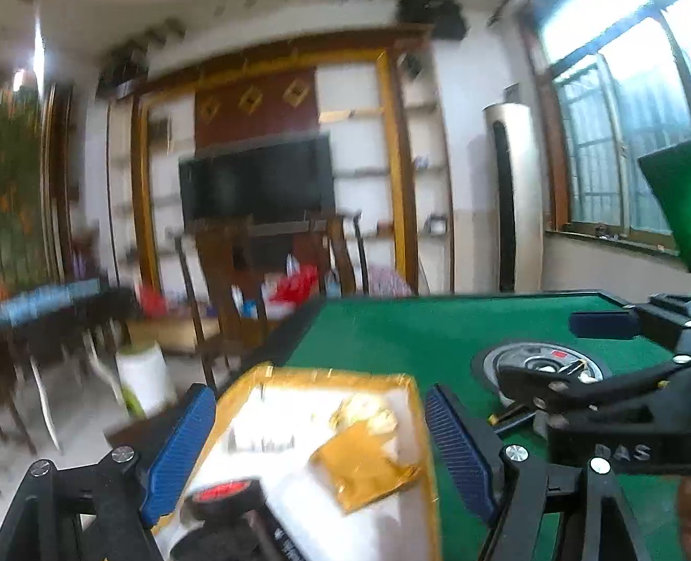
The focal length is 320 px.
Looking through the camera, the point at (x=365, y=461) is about 0.21 m away.
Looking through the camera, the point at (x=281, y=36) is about 1.94 m away.
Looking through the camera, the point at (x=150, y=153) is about 2.17 m away.
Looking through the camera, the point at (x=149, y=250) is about 2.26 m away.
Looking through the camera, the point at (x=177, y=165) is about 2.17 m away.
